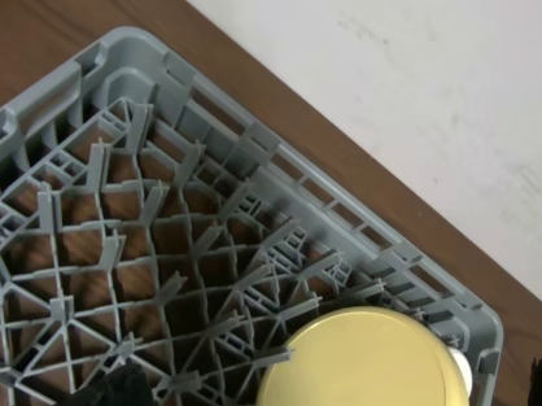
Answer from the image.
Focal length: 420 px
- camera to the yellow plate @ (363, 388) distance pls
Tell me briefly.
- 0.343 metres.
- Would the gripper have to move left or right to meet the yellow plate? Tell me briefly.
- Right, judging by the image.
- How far is the rack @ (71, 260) from where the fingertips are? Answer in a sentence.
- That's about 0.350 metres.
- Self-check: in my camera frame, up or down to aim at the yellow plate? Tell me briefly.
- Down, as the camera sees it.
